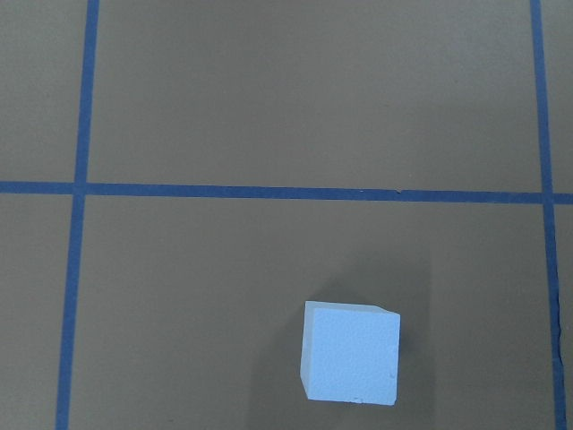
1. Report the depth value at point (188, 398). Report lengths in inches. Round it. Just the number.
13
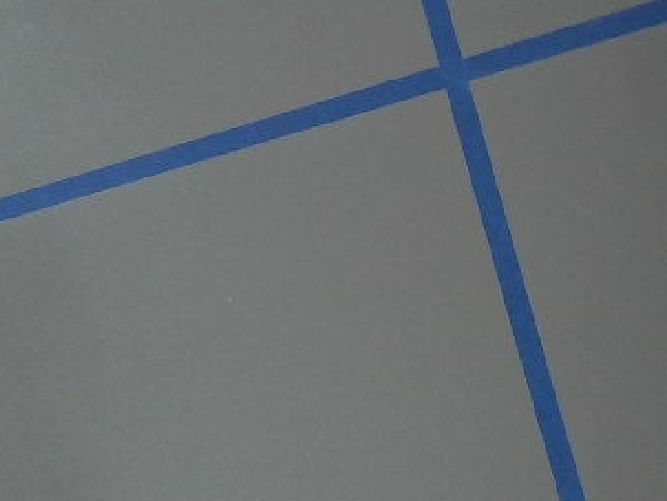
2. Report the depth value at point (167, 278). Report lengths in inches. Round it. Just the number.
14
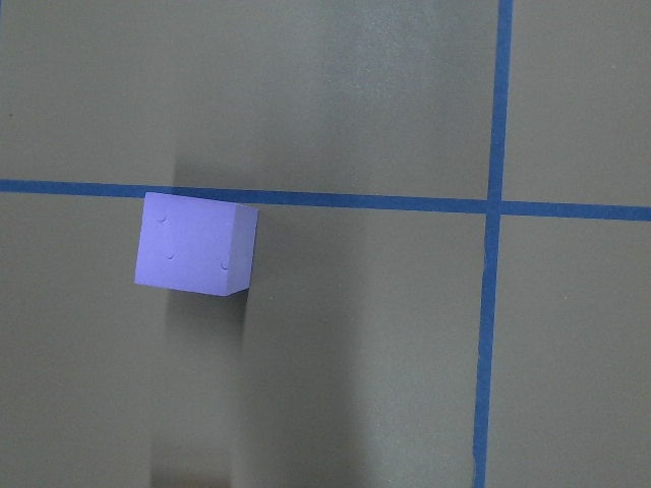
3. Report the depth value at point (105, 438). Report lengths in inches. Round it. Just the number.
14
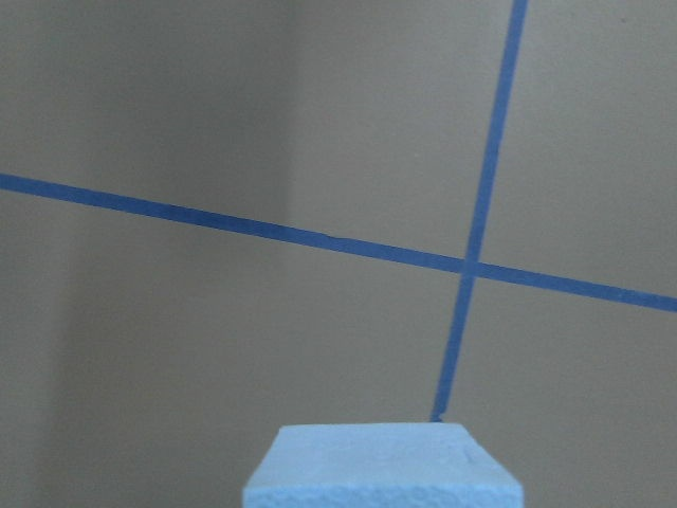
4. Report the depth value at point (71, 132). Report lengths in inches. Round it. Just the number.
12
